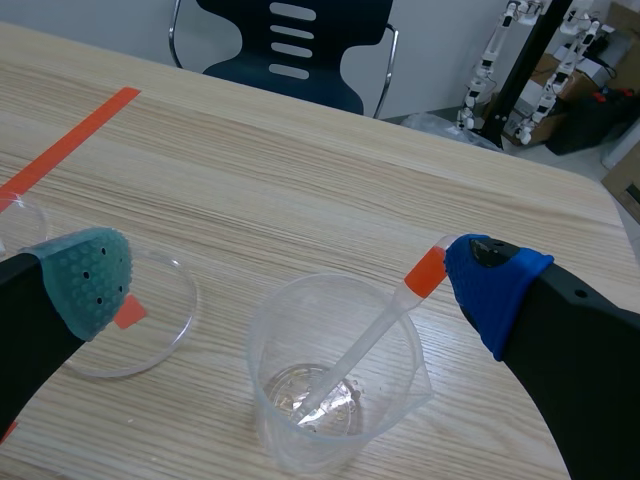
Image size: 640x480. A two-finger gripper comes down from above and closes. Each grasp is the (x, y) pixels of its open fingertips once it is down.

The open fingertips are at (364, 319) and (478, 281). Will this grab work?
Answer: Yes

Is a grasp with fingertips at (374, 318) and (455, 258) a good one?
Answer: Yes

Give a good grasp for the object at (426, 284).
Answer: [[357, 316], [460, 305]]

